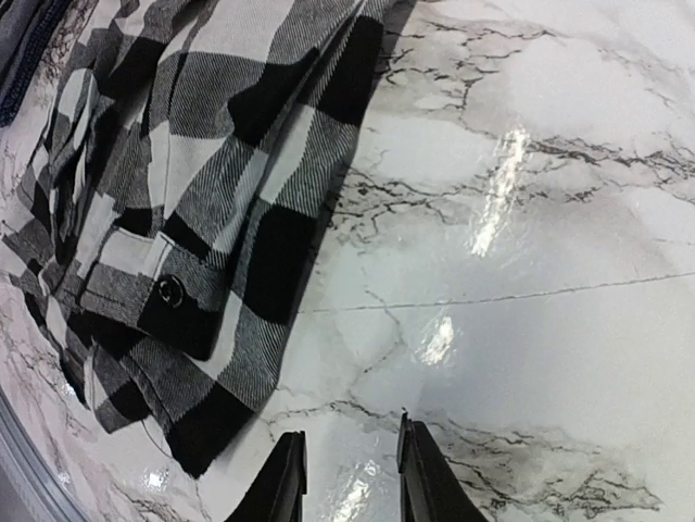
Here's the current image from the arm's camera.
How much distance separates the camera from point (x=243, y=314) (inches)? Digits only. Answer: 5.3
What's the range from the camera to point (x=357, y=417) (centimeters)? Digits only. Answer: 12.5
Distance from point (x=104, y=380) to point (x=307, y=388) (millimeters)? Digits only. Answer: 98
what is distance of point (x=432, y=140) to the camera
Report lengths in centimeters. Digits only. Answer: 12.3
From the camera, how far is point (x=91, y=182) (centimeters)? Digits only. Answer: 18.2
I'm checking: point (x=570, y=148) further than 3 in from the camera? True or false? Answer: true
